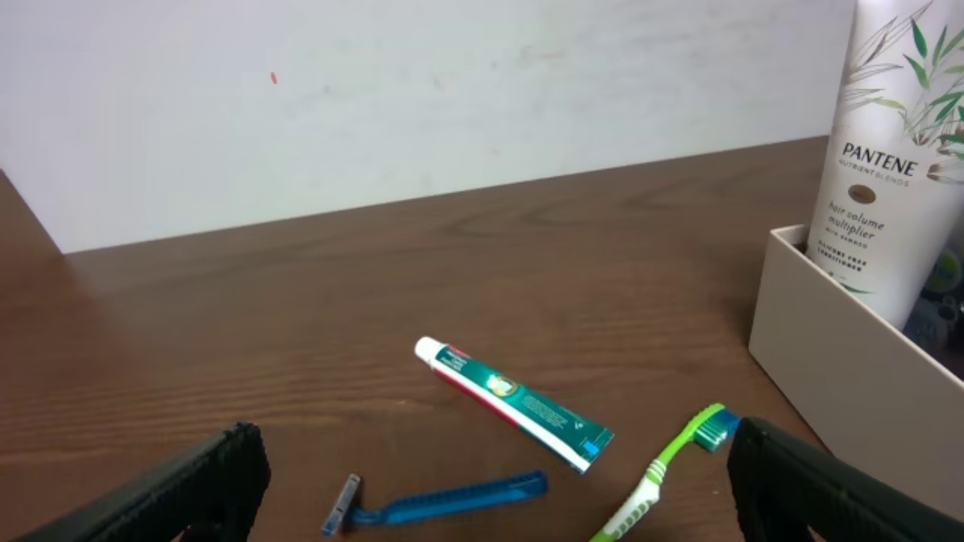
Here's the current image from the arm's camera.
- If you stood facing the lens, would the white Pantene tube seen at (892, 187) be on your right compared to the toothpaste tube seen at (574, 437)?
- no
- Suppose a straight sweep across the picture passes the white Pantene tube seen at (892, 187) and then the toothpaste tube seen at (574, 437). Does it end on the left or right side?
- left
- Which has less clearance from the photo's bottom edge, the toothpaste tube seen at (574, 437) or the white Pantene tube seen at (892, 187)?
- the toothpaste tube
